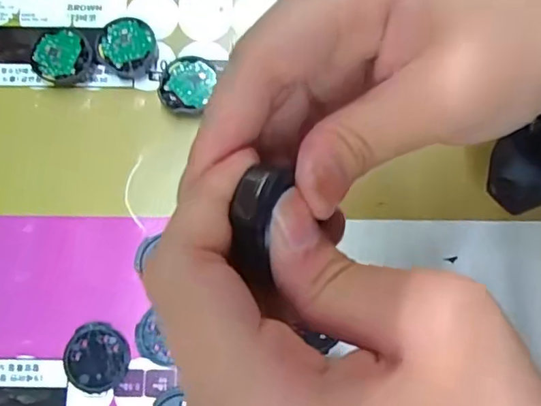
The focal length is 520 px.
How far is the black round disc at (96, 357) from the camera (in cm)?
24.2
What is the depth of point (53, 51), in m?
0.263
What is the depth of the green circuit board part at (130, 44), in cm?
26.9
